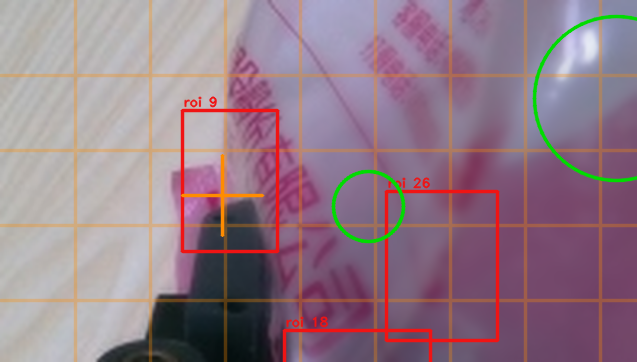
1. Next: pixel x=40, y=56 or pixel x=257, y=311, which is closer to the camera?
pixel x=257, y=311
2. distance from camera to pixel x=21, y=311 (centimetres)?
19.4
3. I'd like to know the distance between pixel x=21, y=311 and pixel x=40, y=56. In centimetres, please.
9.3
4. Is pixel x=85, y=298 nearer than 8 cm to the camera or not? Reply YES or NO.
NO
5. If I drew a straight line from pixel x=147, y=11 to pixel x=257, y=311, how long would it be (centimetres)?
16.7
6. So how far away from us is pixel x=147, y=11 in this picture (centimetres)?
22.8
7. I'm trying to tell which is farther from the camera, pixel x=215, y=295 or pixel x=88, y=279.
pixel x=88, y=279
